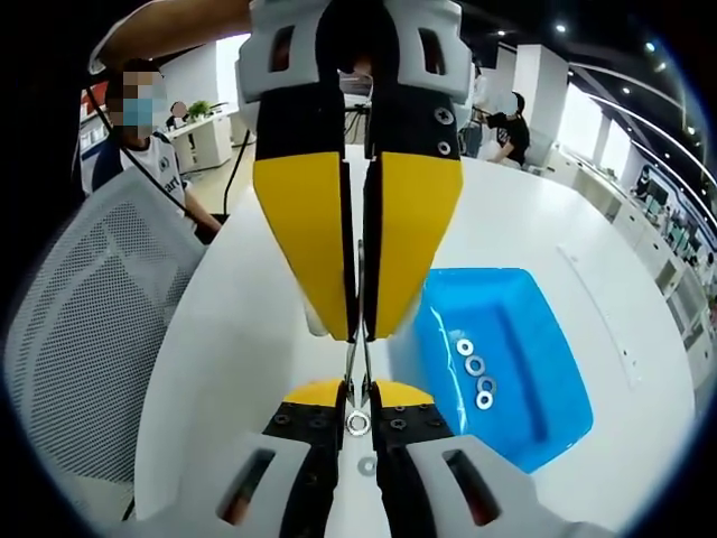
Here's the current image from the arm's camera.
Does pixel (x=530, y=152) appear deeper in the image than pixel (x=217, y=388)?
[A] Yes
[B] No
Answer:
A
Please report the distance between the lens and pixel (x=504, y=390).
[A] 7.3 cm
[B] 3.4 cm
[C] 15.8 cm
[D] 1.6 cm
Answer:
C
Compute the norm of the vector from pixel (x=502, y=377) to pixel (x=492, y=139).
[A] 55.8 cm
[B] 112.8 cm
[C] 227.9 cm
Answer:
C
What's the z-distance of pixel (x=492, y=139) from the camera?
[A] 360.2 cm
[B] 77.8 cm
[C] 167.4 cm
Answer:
C
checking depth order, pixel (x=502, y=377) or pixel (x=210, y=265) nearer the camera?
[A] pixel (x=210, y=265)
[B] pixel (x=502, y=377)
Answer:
B
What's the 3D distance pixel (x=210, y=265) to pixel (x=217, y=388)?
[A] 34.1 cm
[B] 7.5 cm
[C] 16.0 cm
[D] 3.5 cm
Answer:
C
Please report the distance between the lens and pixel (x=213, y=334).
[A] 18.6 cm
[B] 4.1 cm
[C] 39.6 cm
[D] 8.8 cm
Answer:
A
